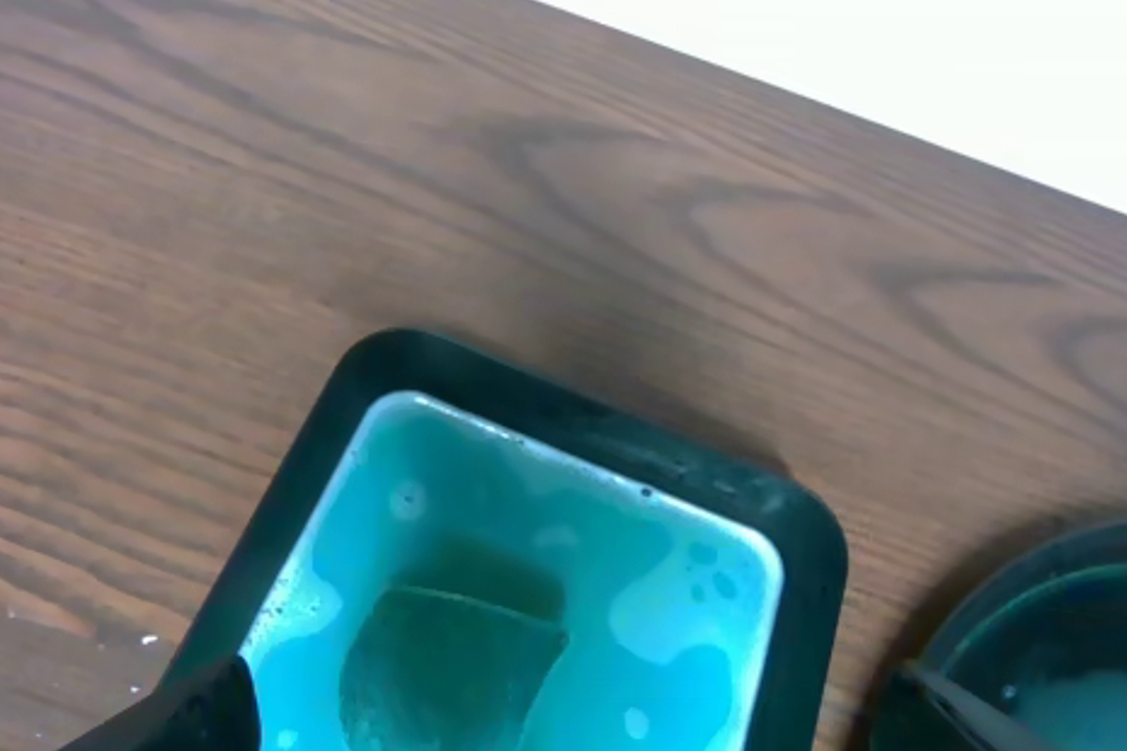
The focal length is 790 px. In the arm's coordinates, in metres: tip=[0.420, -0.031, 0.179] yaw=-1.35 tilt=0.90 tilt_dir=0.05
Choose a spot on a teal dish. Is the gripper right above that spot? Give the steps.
Teal dish: at (587, 427)
Spot straight below the gripper: (455, 746)
Error right in the picture ~ 0.041 m
Error up in the picture ~ 0.109 m
Picture right, in the arm's axes = (cos(yaw), sin(yaw)) = (cos(-1.35), sin(-1.35)) = (0.219, -0.976)
Picture up, in the arm's axes = (-sin(yaw), cos(yaw)) = (0.976, 0.219)
Move = error right * picture right + error up * picture up = 0.041 * (0.219, -0.976) + 0.109 * (0.976, 0.219) = (0.115, -0.016) m
Goal = tip + move = (0.420, -0.031) + (0.115, -0.016) = (0.535, -0.047) m
Distance to move = sqrt(0.115**2 + (-0.016)**2) = 0.116 m
Lined up (within 0.02 m)? 0.116 >= 0.02, so no
